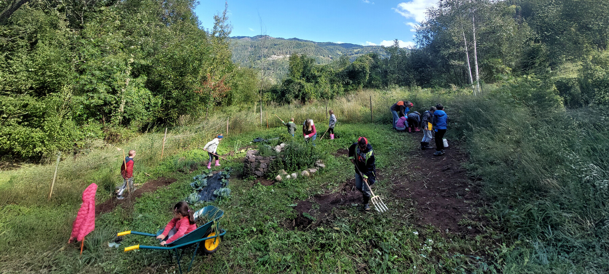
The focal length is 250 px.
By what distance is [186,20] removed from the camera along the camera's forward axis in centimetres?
1970

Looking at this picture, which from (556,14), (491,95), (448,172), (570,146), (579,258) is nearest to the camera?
(579,258)

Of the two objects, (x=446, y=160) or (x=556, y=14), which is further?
(x=556, y=14)

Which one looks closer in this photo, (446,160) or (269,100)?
(446,160)

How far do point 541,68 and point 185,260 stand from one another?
1345 centimetres

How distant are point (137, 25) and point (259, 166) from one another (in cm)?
1119

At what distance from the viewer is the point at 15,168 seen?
23.6 feet

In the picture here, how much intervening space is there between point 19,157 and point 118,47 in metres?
6.02

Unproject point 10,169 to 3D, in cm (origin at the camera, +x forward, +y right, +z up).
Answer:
(711, -851, -95)

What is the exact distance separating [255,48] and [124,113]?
11.6 meters

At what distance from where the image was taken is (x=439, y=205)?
479cm

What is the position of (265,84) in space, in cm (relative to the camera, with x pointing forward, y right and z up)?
(2733, -430, 584)

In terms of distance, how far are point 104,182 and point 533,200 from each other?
9072 millimetres

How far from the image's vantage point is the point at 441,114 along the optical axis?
727 centimetres

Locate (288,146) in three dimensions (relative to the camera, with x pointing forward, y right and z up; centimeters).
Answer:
(752, -48, -28)

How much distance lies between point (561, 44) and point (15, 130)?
22796 millimetres

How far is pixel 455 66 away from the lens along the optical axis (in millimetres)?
23406

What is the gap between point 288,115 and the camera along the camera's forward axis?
1659cm

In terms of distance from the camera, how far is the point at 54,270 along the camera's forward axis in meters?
3.25

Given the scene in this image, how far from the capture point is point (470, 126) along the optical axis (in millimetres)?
8266

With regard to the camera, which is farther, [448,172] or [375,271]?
[448,172]

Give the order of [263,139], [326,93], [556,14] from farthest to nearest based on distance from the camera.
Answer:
1. [326,93]
2. [556,14]
3. [263,139]

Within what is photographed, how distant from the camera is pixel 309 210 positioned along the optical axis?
16.4 ft
